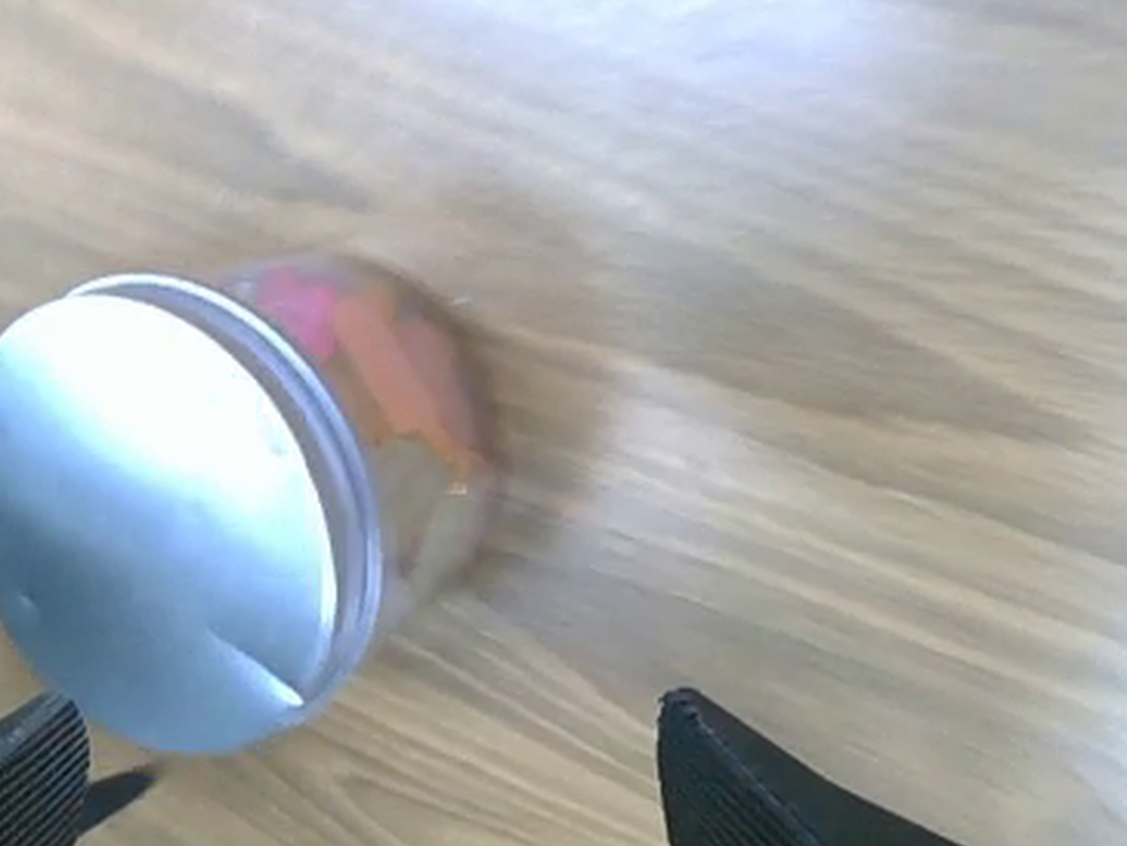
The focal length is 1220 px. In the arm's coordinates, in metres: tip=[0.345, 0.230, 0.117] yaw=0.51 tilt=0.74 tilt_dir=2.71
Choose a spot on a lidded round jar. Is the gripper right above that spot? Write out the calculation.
Lidded round jar: pixel (162, 557)
Going straight down, the gripper lands at: (630, 521)
Error right in the picture ~ -0.059 m
Error up in the picture ~ 0.003 m
Picture right, in the arm's axes = (cos(yaw), sin(yaw)) = (cos(0.51), sin(0.51)) = (0.873, 0.488)
Picture up, in the arm's axes = (-sin(yaw), cos(yaw)) = (-0.488, 0.873)
Move = error right * picture right + error up * picture up = -0.059 * (0.873, 0.488) + 0.003 * (-0.488, 0.873) = (-0.053, -0.026) m
Goal = tip + move = (0.345, 0.230) + (-0.053, -0.026) = (0.292, 0.204) m
Distance to move = sqrt((-0.053)**2 + (-0.026)**2) = 0.059 m
Lined up (within 0.02 m)? 0.059 >= 0.02, so no
